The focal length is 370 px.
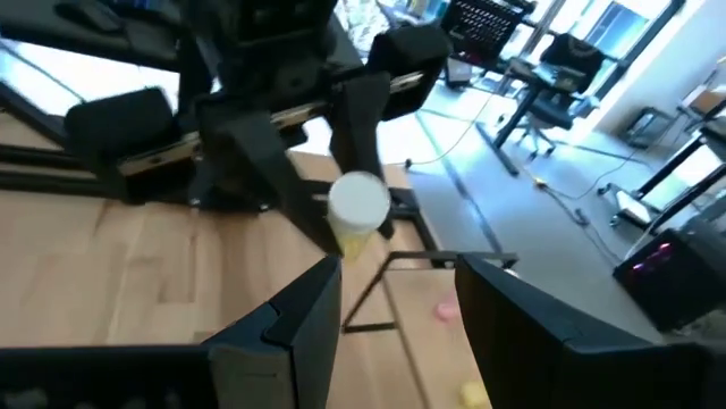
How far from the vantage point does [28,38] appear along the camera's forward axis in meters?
0.665

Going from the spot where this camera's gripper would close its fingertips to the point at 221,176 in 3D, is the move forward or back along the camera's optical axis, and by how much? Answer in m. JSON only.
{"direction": "forward", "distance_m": 0.066}

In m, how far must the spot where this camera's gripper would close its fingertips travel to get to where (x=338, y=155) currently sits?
0.105

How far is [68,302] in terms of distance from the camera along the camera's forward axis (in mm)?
417

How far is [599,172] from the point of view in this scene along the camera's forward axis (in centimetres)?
387.3

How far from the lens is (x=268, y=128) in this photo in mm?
167

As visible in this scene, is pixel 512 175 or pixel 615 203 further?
pixel 615 203

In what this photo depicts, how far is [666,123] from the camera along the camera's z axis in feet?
14.801

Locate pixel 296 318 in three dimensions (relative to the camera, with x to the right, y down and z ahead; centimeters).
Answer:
(-1.4, 2.1, 6.8)

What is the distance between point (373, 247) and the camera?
670 mm

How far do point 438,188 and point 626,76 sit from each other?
3.449 metres

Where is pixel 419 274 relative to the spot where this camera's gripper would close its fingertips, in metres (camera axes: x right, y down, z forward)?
(0.050, 0.067, 0.346)

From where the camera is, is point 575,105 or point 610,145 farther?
point 610,145

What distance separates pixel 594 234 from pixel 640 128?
265.0cm

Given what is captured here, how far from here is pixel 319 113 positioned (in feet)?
0.639

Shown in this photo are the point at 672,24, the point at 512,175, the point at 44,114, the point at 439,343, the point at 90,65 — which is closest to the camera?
the point at 439,343

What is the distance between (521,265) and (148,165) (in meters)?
2.327

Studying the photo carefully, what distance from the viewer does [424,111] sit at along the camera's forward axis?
3301 millimetres

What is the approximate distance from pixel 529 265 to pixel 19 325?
2.311 metres

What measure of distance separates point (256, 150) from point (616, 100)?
5315 millimetres

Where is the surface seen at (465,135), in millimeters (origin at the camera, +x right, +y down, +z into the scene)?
(848, -613, 3268)

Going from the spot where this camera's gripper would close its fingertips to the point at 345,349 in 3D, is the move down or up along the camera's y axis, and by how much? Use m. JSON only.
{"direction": "down", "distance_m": 0.181}

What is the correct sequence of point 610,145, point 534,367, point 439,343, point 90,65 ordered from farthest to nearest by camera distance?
point 610,145 → point 90,65 → point 439,343 → point 534,367

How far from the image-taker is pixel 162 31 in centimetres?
80.0

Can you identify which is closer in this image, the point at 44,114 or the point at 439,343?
the point at 439,343

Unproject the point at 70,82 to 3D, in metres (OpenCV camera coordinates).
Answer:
(-0.549, -0.224, 0.667)

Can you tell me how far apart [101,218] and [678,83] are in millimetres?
5613
